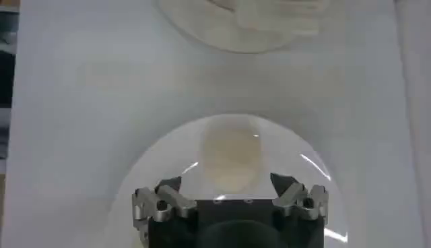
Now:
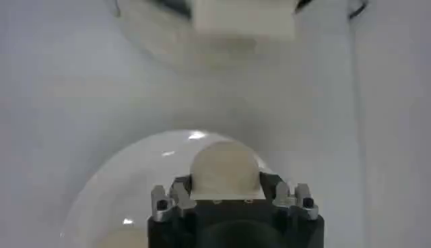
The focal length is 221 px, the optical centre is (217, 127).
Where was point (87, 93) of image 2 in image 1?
[130, 78]
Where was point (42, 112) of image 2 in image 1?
[87, 97]
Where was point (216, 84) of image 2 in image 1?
[261, 69]
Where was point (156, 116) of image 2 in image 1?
[200, 102]
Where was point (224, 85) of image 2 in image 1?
[269, 70]
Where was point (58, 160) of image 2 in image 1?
[103, 146]
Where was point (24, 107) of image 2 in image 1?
[69, 93]
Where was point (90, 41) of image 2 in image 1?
[132, 25]
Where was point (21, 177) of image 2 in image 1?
[67, 164]
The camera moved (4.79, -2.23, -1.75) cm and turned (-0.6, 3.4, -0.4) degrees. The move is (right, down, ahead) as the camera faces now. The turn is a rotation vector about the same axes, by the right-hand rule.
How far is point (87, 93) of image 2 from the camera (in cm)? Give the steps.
In image 1: (130, 78)
Lens distortion: small
Corrected for the turn = (130, 78) rotated by (0.6, -3.4, 0.4) degrees = (115, 74)
Disparity in x = 115 − 87 = 28 px
Pixels from centre = 115 − 217 = -102 px
Depth = (focal length × move right − pixels from centre × move ahead) / disparity = (221 × 4.79 − (-102) × (-1.75)) / 28 = (1058.59 − 178.5) / 28 = 880.09 / 28 = 31.4 cm
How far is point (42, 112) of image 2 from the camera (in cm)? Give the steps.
In image 1: (87, 97)
Lens distortion: small
Corrected for the turn = (87, 97) rotated by (0.6, -3.4, 0.4) degrees = (69, 92)
Disparity in x = 69 − 42 = 27 px
Pixels from centre = 69 − 217 = -148 px
Depth = (focal length × move right − pixels from centre × move ahead) / disparity = (221 × 4.79 − (-148) × (-1.75)) / 27 = (1058.59 − 259) / 27 = 799.59 / 27 = 29.6 cm
